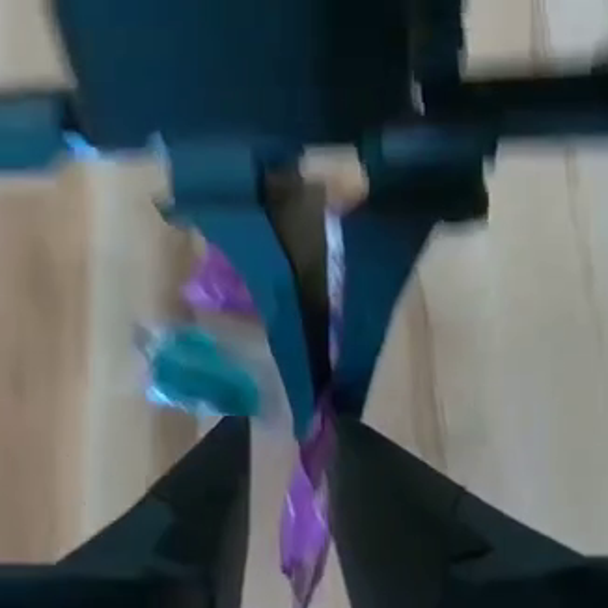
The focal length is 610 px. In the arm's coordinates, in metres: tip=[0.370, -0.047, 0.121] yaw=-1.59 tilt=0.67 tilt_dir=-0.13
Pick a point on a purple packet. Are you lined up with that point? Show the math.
Purple packet: at (217, 293)
Going straight down, the gripper lands at: (237, 493)
Offset right in the picture ≈ -0.008 m
Offset up in the picture ≈ 0.078 m
Picture right, in the arm's axes = (cos(yaw), sin(yaw)) = (cos(-1.59), sin(-1.59)) = (-0.019, -1.000)
Picture up, in the arm's axes = (-sin(yaw), cos(yaw)) = (1.000, -0.019)
Move = offset right × picture right + offset up × picture up = -0.008 × (-0.019, -1.000) + 0.078 × (1.000, -0.019) = (0.078, 0.007) m
Goal = tip + move = (0.370, -0.047) + (0.078, 0.007) = (0.448, -0.040) m
Length of the move = √(0.078² + 0.007²) = 0.078 m
Lined up (within 0.02 m)? 0.078 ≥ 0.02, so no
